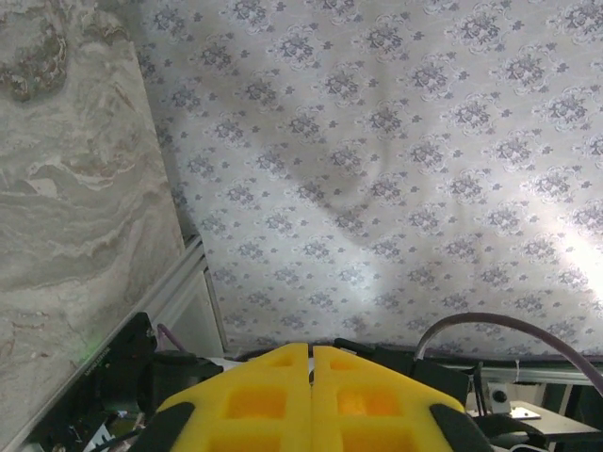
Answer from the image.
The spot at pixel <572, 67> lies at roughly 512 mm from the camera.
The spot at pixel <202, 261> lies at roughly 730 mm from the camera.
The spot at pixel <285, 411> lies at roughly 62 mm from the camera.
